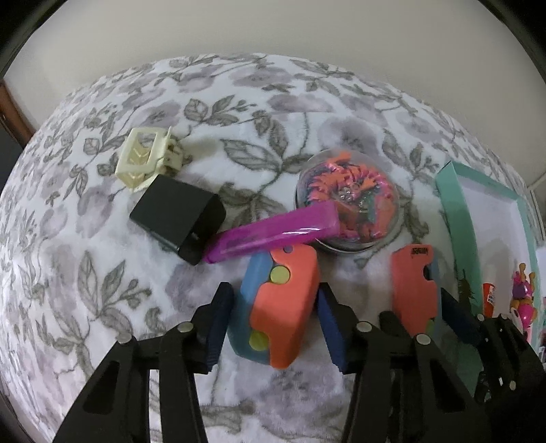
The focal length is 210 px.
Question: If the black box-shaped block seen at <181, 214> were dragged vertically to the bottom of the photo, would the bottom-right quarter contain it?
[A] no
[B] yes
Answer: A

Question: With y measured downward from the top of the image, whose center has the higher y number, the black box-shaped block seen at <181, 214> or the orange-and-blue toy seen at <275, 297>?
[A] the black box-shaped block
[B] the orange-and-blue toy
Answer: B

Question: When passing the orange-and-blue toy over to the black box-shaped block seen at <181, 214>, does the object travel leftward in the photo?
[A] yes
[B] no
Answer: A

